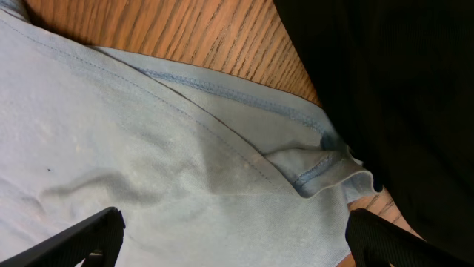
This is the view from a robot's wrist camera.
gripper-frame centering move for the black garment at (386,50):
7.8 cm to the right, 5.8 cm up
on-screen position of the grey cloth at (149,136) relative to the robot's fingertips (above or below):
above
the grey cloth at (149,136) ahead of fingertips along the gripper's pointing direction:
8.2 cm
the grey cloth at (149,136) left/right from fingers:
6.1 cm to the left
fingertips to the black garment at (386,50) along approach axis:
5.8 cm
